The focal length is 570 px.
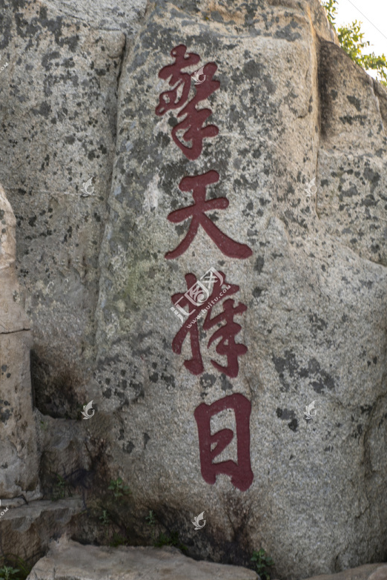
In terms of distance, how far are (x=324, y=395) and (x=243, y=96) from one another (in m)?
2.20

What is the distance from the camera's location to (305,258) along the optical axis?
3917mm

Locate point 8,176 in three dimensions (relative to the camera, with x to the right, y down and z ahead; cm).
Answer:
(-149, -91, 461)

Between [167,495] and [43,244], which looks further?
[43,244]

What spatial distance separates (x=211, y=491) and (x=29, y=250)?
2.30m

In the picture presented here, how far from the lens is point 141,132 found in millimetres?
4243

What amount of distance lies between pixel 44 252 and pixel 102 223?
506mm

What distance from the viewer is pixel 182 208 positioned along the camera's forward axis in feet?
13.3

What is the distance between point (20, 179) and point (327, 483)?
10.6 ft

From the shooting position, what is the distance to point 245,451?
371 cm

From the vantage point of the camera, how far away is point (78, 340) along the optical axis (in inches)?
168

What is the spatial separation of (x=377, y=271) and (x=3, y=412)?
2837 mm

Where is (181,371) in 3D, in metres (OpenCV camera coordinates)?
(-0.08, 0.55, 3.87)

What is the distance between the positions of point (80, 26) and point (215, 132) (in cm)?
164

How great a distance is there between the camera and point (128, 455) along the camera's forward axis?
393 centimetres

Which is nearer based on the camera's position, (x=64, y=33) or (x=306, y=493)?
(x=306, y=493)

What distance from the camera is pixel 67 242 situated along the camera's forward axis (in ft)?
14.7

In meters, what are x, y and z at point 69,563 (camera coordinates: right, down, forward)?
(-0.78, 1.72, 3.57)

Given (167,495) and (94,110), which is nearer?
(167,495)

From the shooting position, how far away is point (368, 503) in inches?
147

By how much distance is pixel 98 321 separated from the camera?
13.6 ft
